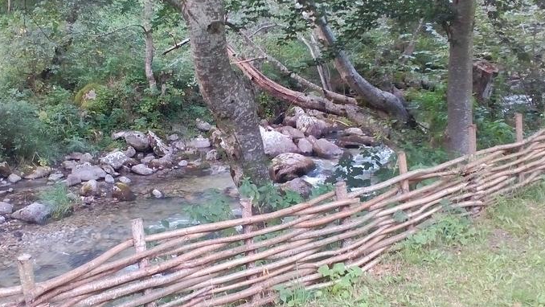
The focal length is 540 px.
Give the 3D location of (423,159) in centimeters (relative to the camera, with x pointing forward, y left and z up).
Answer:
(505, -138, -5)

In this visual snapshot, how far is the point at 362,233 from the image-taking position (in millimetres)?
3669

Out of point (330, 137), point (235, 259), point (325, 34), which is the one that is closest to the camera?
point (235, 259)

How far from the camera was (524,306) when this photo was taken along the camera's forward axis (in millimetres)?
3196

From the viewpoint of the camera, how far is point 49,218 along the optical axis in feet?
26.3

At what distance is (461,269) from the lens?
367 cm

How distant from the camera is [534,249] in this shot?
154 inches

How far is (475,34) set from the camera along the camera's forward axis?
29.1 ft

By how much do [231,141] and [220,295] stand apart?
175cm

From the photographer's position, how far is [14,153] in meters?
10.9

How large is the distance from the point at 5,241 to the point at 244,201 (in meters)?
5.17

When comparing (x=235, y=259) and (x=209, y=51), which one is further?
(x=209, y=51)

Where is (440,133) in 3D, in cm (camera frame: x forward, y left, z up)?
(649, -197, 23)

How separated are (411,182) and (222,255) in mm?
1825

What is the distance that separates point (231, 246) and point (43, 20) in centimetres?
345

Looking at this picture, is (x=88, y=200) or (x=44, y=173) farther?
(x=44, y=173)

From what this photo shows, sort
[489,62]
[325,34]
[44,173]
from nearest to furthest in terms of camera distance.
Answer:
[325,34]
[489,62]
[44,173]

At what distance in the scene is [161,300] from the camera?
3008mm

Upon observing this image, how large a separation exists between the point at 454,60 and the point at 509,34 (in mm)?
2487

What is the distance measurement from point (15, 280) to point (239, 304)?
382cm

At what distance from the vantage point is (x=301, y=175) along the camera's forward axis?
973cm

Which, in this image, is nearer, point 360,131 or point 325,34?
point 325,34

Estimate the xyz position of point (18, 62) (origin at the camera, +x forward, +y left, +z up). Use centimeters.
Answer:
(1372, 664, 238)
